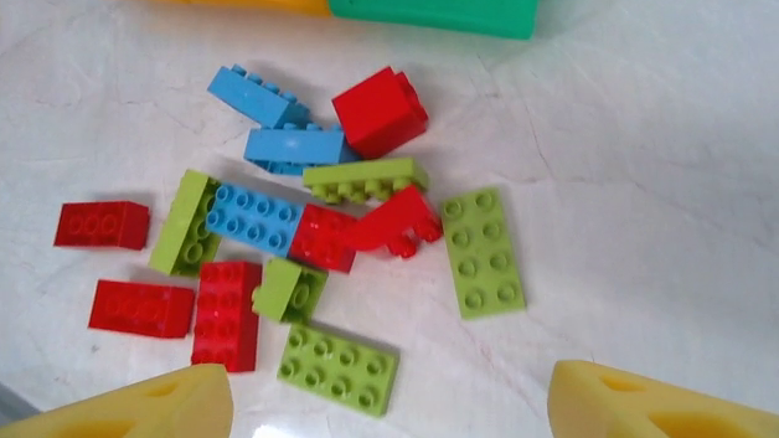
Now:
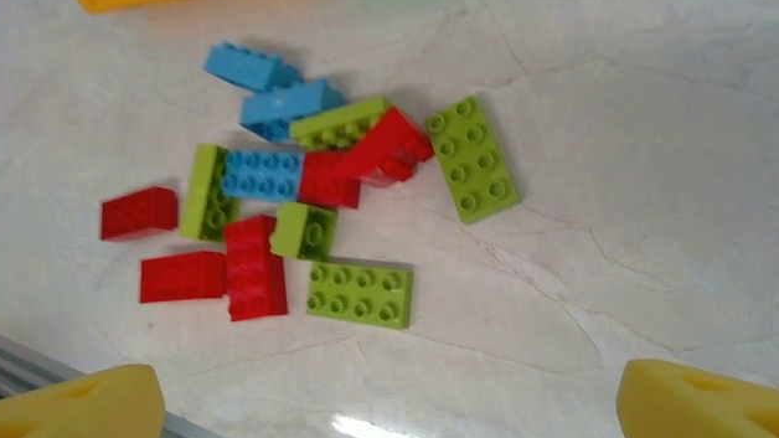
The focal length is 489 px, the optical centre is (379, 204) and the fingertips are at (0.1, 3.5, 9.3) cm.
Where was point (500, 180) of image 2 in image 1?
[510, 285]
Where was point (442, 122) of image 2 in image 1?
[458, 209]
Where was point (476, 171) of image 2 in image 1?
[487, 270]
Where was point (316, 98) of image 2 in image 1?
[335, 149]
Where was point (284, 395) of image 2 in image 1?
out of view
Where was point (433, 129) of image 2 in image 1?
[448, 214]
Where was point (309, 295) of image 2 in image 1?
[283, 359]
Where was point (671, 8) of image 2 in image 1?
[707, 147]
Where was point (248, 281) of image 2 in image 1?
[219, 330]
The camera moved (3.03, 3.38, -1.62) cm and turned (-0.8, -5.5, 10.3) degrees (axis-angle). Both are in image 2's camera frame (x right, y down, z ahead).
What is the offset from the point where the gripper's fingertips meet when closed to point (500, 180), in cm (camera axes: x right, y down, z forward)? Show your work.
Same point in image 1: (510, 285)
Lens distortion: small
With the camera's turn undone = (510, 285) rotated by (0.8, 5.5, -10.3) degrees = (574, 251)
Shift in x = 574 - 500 = 74 px
Pixels from centre = 574 - 379 = 195 px
Depth = (focal length × move right - pixels from centre × move ahead) / shift = (489 × 3.03 - 195 × (-1.62)) / 74 = (1481.67 - (-315.9)) / 74 = 1797.57 / 74 = 24.3 cm
Right of the camera = (x - centre x) × depth / focal length = (500 - 379) × 24.3 / 489 = 6.0 cm
Down from the camera = (y - centre y) × depth / focal length = (180 - 204) × 24.3 / 489 = -1.2 cm
From the fingertips = (right, down, depth) - fingertips = (6.0, -1.2, 24.3) - (0.1, 3.5, 9.3) = (5.9, -4.7, 15.0) cm
Would the fingertips close on that exact spot? no
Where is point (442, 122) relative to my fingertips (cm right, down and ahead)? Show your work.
Same point in image 1: (458, 209)
Lens distortion: small
With the camera's turn undone = (458, 209) rotated by (0.8, 5.5, -10.3) degrees = (506, 183)
Shift in x = 506 - 442 = 64 px
Pixels from centre = 506 - 379 = 127 px
Depth = (focal length × move right - pixels from centre × move ahead) / shift = (489 × 3.03 - 127 × (-1.62)) / 64 = (1481.67 - (-205.74)) / 64 = 1687.41 / 64 = 26.4 cm
Right of the camera = (x - centre x) × depth / focal length = (442 - 379) × 26.4 / 489 = 3.4 cm
Down from the camera = (y - centre y) × depth / focal length = (122 - 204) × 26.4 / 489 = -4.4 cm
From the fingertips = (right, down, depth) - fingertips = (3.4, -4.4, 26.4) - (0.1, 3.5, 9.3) = (3.3, -7.9, 17.1) cm
Would the fingertips close on that exact spot? no
